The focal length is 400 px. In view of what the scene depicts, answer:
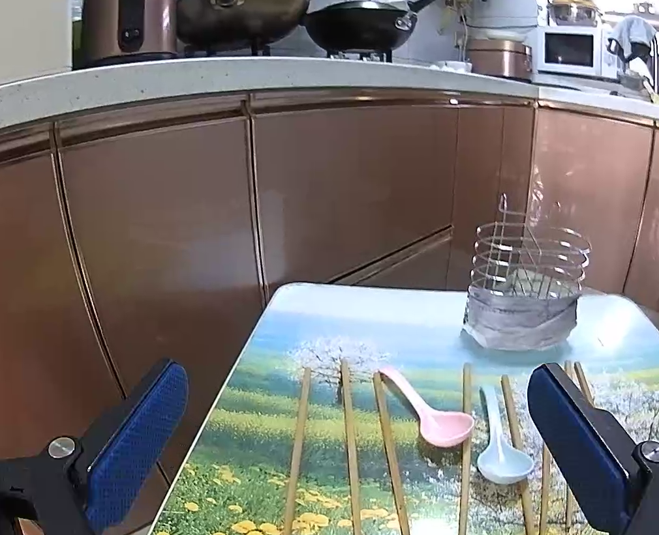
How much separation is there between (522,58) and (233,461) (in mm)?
1803

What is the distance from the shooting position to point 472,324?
46.4cm

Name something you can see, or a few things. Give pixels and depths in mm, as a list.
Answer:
- chopsticks [295, 464]: 323 mm
- pink spoon [430, 417]: 356 mm

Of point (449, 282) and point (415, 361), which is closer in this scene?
point (415, 361)

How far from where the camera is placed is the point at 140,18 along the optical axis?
0.381 m

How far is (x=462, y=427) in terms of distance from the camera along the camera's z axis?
330 millimetres

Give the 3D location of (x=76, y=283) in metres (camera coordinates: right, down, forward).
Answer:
(-0.297, 0.022, 0.402)

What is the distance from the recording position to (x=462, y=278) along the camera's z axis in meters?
1.107

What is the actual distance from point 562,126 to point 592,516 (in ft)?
4.666

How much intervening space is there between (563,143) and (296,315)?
1.162m

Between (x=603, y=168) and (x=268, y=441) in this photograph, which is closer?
(x=268, y=441)

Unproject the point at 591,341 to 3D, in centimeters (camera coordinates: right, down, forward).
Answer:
(34.9, 10.6, 45.1)

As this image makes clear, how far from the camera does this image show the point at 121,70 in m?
0.358

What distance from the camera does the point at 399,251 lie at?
2.751 ft

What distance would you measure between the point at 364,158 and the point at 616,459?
2.156 ft

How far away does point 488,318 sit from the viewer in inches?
17.42

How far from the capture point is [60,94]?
1.049 feet
